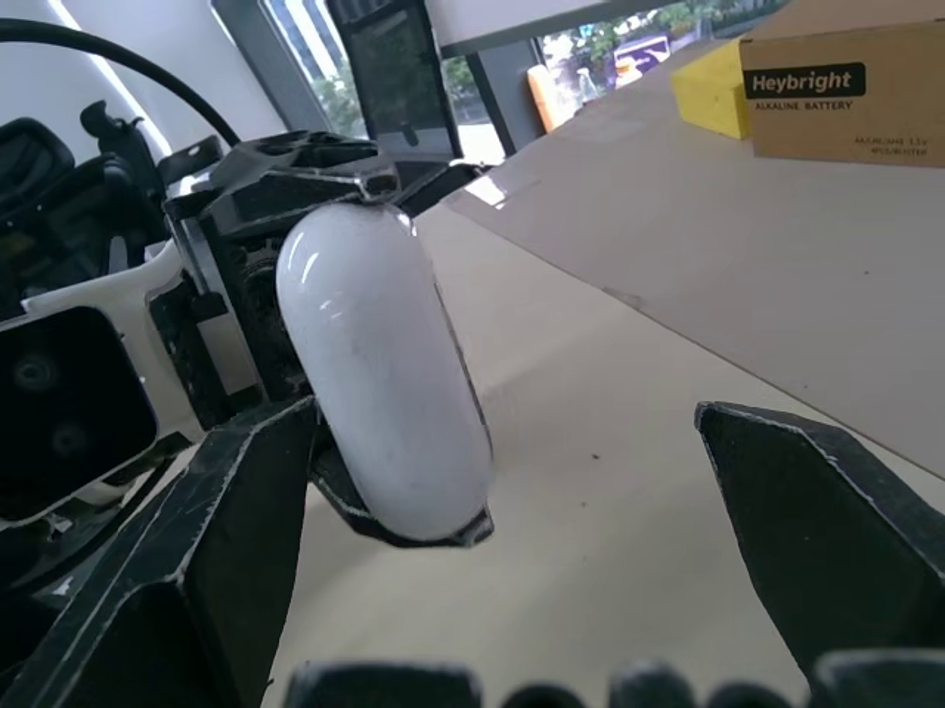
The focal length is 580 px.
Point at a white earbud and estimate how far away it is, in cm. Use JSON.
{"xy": [359, 298], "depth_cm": 8.7}
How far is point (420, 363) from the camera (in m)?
0.091
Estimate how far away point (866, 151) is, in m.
0.349
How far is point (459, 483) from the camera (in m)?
0.095
